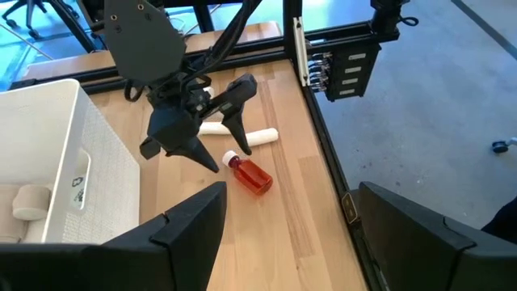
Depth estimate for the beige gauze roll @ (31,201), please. ~46.2 cm
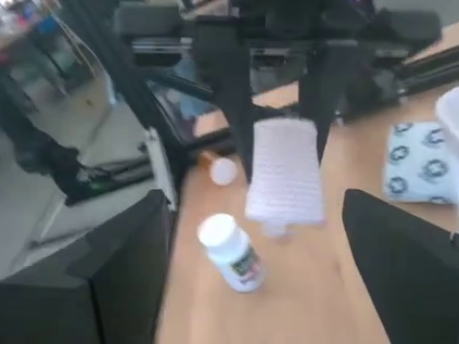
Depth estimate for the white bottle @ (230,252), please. ~38.7 cm
